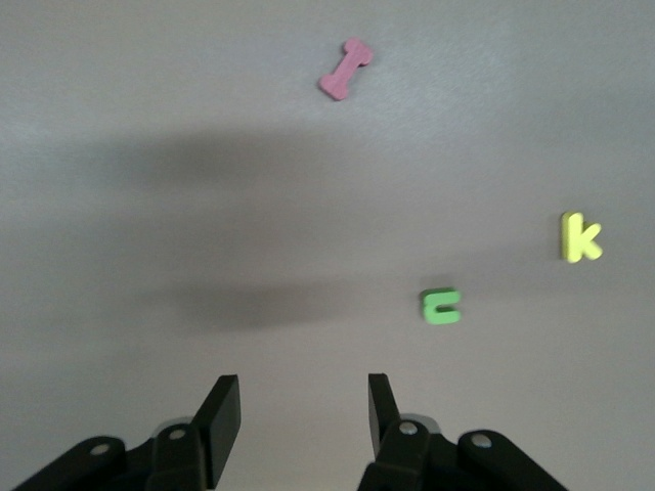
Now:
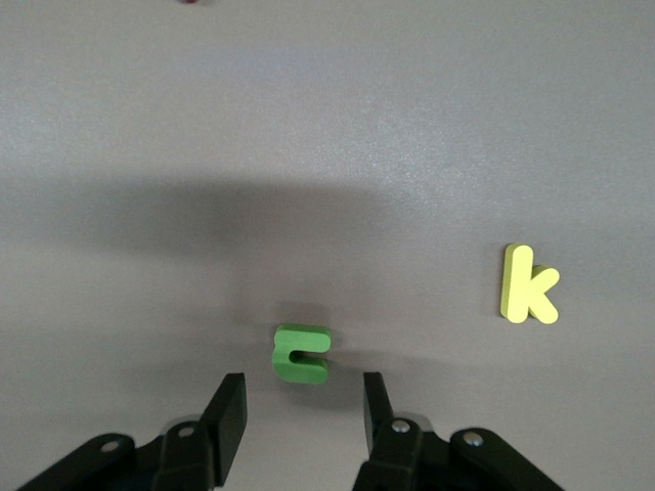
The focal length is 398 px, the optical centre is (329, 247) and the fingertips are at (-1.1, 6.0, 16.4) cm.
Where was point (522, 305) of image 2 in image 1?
[577, 251]
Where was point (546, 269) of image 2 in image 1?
[591, 225]
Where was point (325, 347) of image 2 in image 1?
[457, 299]
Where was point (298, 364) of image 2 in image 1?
[440, 312]
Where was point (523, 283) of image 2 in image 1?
[576, 237]
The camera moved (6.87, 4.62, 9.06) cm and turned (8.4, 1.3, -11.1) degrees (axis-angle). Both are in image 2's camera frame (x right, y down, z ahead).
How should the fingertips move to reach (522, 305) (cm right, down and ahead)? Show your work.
Same point in image 1: (577, 251)
Lens distortion: small
Without the rotation = (577, 251) rotated by (-8.4, -1.3, 11.1) degrees = (559, 357)
Parallax in y = 357 - 305 = 52 px
Pixels from centre = 357 - 247 = 110 px
Depth = (focal length · move down - pixels from centre · move ahead) / parallax = (398 · 4.62 - 110 · 9.06) / 52 = (1838.76 - 996.6) / 52 = 842.16 / 52 = 16.2 cm
Right of the camera = (x - centre x) · depth / focal length = (522 - 329) · 16.2 / 398 = 7.9 cm
Down from the camera = (y - centre y) · depth / focal length = (305 - 247) · 16.2 / 398 = 2.4 cm
From the fingertips = (right, down, depth) - fingertips = (7.9, 2.4, 16.2) - (-1.1, 6.0, 16.4) = (9.0, -3.6, -0.2) cm
Would closing now pinch that exact spot? no
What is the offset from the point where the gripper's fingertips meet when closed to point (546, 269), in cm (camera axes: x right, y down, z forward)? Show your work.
Same point in image 1: (591, 225)
Lens distortion: small
Without the rotation = (591, 225) rotated by (-8.4, -1.3, 11.1) degrees = (575, 333)
Parallax in y = 333 - 269 = 64 px
Pixels from centre = 333 - 247 = 86 px
Depth = (focal length · move down - pixels from centre · move ahead) / parallax = (398 · 4.62 - 86 · 9.06) / 64 = (1838.76 - 779.16) / 64 = 1059.6 / 64 = 16.6 cm
Right of the camera = (x - centre x) · depth / focal length = (546 - 329) · 16.6 / 398 = 9.1 cm
Down from the camera = (y - centre y) · depth / focal length = (269 - 247) · 16.6 / 398 = 0.9 cm
From the fingertips = (right, down, depth) - fingertips = (9.1, 0.9, 16.6) - (-1.1, 6.0, 16.4) = (10.2, -5.1, 0.2) cm
Would closing now pinch that exact spot? no
